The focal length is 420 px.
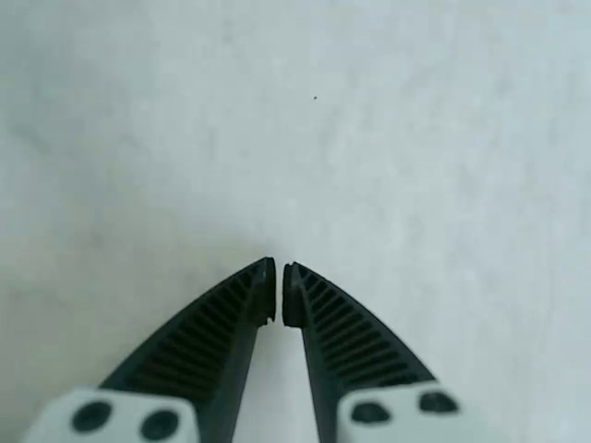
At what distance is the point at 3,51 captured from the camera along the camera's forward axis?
136 mm

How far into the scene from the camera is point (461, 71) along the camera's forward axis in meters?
0.140

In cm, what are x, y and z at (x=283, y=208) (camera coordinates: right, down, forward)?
(-0.7, -0.4, 13.5)

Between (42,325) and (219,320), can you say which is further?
(42,325)

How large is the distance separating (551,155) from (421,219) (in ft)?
0.160

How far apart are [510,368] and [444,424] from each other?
0.073m

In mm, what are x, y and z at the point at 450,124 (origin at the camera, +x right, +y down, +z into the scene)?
(48, -32, 138)

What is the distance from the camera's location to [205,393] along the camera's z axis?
0.084 meters

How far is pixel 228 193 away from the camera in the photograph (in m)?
0.135

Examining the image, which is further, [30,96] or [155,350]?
[30,96]

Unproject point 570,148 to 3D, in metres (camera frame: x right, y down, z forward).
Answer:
(0.089, -0.025, 0.139)

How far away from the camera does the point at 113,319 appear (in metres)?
0.131

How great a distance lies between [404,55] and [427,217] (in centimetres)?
5.5

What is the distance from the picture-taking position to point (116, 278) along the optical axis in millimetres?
132

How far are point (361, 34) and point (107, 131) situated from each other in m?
0.089

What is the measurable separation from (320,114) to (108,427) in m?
0.104

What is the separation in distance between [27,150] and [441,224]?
13.6 cm

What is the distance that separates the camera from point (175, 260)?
13.2cm

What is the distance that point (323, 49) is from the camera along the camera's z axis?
13.9 cm

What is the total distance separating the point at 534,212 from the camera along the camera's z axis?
0.449 ft
